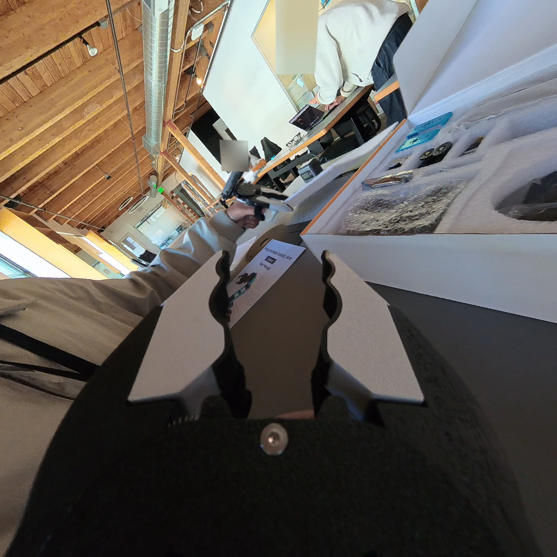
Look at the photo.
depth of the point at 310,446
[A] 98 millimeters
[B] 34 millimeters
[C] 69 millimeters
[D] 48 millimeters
D
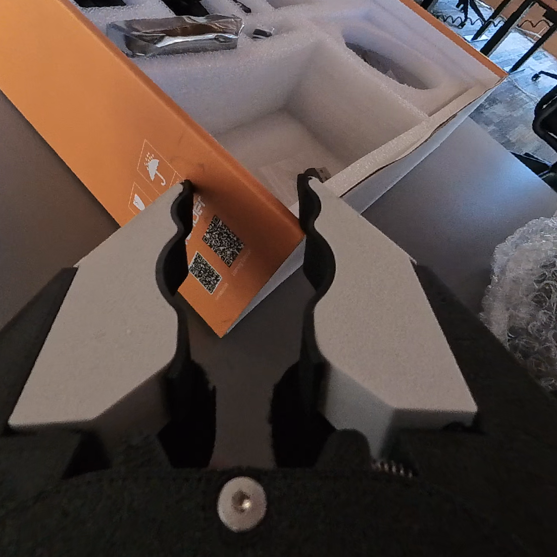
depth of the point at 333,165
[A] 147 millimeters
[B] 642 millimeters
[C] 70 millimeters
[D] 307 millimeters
D
